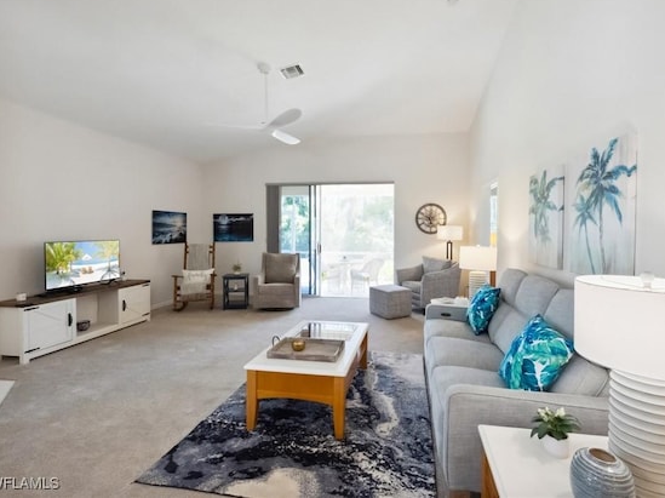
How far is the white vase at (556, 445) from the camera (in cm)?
121.8
